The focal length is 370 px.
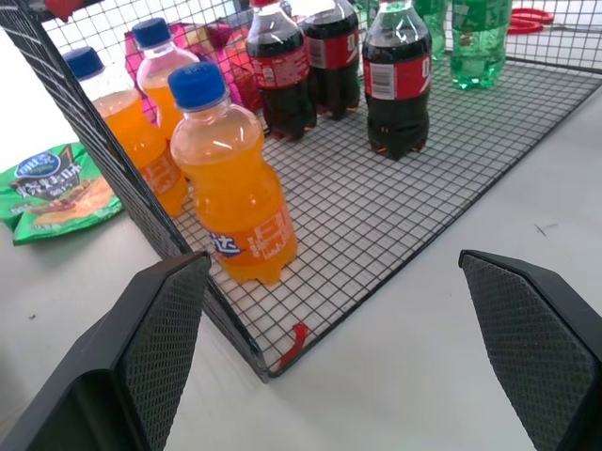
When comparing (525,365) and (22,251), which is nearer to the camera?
(525,365)

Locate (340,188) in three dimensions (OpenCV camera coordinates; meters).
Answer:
(0.038, -0.040, 0.356)

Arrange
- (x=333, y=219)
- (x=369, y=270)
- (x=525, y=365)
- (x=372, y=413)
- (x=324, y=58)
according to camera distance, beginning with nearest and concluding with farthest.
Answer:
(x=525, y=365) < (x=372, y=413) < (x=369, y=270) < (x=333, y=219) < (x=324, y=58)

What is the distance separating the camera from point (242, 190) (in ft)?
0.753

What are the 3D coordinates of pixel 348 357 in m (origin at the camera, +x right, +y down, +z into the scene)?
(0.030, 0.080, 0.232)

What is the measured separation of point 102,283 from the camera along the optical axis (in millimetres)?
327

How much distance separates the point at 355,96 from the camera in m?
0.435

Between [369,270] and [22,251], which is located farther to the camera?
[22,251]

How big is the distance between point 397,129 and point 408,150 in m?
0.039

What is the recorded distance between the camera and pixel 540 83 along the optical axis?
42.8 cm

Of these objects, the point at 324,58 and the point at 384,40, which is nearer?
the point at 384,40

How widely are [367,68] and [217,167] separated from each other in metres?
0.184

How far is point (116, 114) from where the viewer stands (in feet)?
0.977

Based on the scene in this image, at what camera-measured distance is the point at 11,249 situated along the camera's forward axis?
15.11 inches

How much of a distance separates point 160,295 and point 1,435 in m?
0.272

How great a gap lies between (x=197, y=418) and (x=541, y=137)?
1.236 ft

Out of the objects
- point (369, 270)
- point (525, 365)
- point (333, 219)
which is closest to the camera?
point (525, 365)

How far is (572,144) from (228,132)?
0.320m

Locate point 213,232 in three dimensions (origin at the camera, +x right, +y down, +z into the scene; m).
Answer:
(-0.059, 0.002, 0.247)

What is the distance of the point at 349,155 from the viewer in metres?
0.391

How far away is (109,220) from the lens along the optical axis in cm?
38.9

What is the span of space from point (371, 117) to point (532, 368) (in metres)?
0.315

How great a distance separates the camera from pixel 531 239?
0.268m
